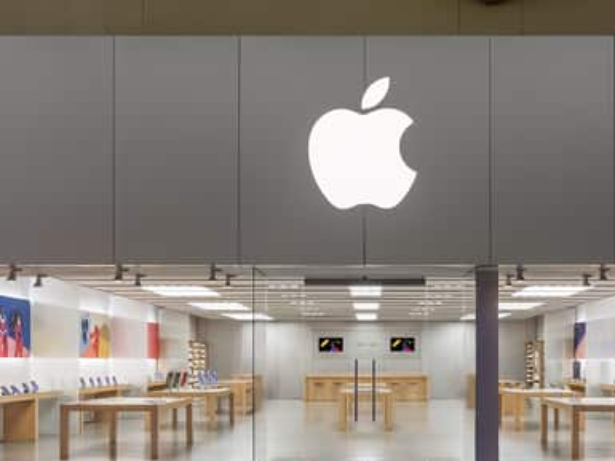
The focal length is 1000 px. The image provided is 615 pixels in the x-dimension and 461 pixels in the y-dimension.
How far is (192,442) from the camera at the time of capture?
13887mm

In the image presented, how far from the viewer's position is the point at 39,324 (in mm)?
16697

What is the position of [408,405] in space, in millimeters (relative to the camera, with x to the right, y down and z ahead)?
(1220, 2129, 12087)

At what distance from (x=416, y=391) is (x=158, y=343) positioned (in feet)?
15.5

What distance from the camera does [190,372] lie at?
14.0m

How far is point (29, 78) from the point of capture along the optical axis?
36.8ft

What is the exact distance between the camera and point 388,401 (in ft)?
40.7

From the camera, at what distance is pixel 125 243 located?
36.5 ft

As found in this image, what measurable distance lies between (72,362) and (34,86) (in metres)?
7.45

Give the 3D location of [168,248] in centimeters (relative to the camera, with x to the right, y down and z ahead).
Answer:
(-152, 19, 1110)

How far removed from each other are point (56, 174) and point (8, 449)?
17.4 ft

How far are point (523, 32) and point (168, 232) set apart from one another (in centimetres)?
457

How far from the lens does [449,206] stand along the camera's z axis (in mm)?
10954

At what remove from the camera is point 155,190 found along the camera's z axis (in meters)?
11.1

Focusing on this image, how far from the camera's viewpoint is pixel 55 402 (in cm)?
1663

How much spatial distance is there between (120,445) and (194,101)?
17.6 feet

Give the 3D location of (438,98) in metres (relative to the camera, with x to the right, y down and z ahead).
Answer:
(1.45, -1.46, 11.01)

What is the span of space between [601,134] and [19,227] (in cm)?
647
